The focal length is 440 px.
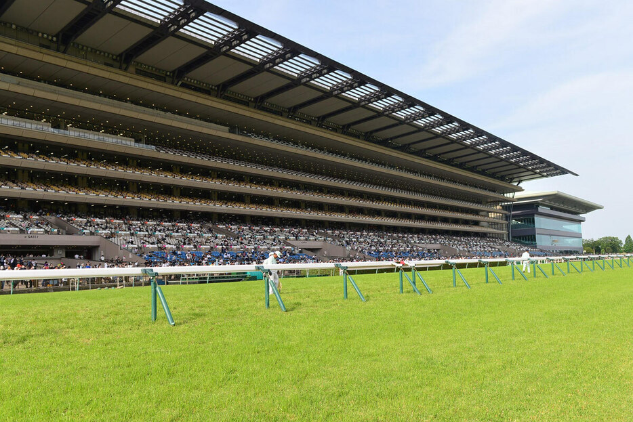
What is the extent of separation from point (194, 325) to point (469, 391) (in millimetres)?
5029

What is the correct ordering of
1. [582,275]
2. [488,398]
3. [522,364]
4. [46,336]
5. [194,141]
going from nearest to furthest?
[488,398], [522,364], [46,336], [582,275], [194,141]

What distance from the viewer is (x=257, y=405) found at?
13.5ft

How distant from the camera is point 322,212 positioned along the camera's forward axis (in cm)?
6225

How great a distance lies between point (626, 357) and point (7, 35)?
44.1 m

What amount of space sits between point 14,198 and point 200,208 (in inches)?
645

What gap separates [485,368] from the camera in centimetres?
531

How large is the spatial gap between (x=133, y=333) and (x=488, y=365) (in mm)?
5278

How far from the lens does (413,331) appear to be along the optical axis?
7508mm

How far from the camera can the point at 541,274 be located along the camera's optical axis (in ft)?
86.3

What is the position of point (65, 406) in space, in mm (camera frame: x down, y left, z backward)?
(1768, 2266, -4008)

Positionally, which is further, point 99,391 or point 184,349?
point 184,349

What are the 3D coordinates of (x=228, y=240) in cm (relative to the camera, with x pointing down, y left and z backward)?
(296, 872, -4412)

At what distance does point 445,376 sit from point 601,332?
13.4ft

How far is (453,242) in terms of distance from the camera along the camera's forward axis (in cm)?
7631

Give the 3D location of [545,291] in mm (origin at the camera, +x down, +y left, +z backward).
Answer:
(2636, -7477, -14516)

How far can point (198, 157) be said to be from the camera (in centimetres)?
4859

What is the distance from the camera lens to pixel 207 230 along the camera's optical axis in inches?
1804

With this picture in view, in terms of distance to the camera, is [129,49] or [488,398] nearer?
[488,398]

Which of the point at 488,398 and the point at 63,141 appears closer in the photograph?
the point at 488,398

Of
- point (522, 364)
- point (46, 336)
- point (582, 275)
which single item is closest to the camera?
point (522, 364)

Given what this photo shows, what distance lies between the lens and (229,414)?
3.88m

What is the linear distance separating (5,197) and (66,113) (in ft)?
31.5
